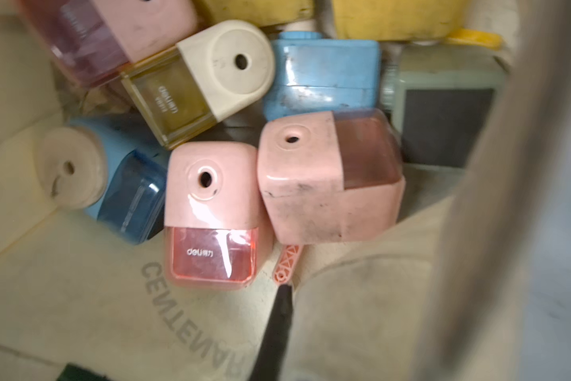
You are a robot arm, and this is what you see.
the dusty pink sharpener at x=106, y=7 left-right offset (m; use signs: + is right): -0.090
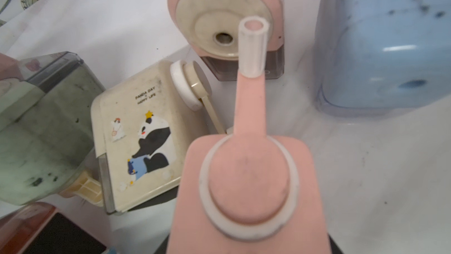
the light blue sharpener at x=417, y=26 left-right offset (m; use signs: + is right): 0.051
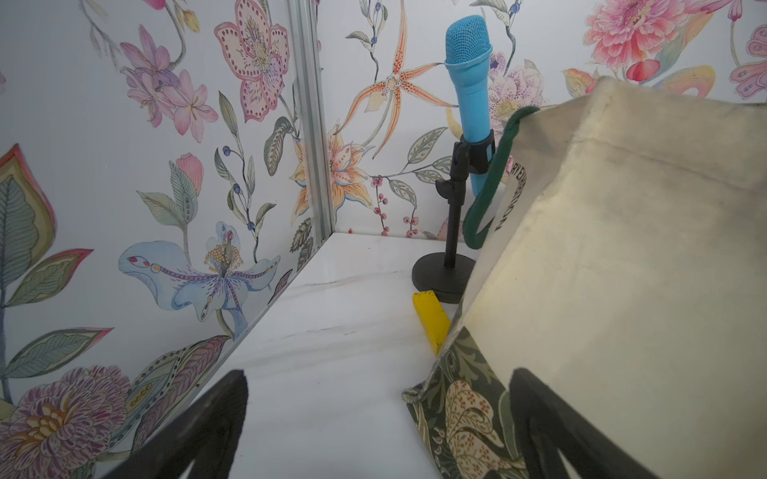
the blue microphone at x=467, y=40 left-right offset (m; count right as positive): 0.090
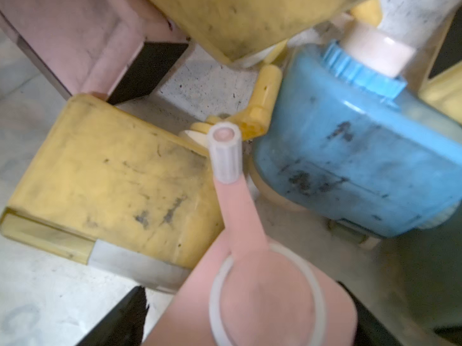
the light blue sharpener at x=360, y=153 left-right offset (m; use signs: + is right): 0.049
